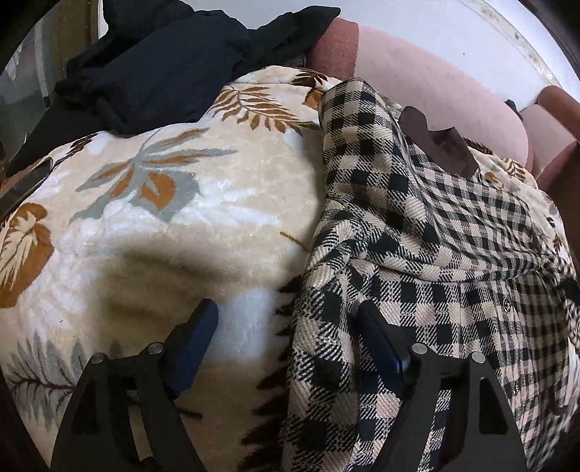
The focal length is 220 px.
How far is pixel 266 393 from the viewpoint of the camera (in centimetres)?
9.3

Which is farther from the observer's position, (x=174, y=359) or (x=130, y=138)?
(x=130, y=138)

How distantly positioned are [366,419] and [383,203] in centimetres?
12.9

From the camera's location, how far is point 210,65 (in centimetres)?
22.1

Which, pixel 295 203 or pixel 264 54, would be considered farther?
pixel 264 54

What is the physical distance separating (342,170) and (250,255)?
3.63 inches

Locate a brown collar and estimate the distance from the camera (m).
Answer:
(439, 145), 0.280 m

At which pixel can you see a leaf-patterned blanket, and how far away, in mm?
(174, 225), 126 mm

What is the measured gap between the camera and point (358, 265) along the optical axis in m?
0.131

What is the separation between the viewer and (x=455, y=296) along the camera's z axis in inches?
4.96

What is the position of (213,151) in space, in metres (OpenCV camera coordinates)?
(-0.069, -0.085, 0.186)

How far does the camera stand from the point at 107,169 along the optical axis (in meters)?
0.166

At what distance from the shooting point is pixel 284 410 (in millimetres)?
89

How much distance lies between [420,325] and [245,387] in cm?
10.9

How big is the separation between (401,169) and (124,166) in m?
0.240

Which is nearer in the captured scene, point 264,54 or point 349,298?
point 349,298

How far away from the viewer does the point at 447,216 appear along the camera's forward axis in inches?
6.89

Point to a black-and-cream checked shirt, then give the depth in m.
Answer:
(428,232), 0.125 m

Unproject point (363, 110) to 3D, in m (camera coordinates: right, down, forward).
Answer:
(0.059, -0.106, 0.147)

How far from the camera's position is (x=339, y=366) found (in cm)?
8.2
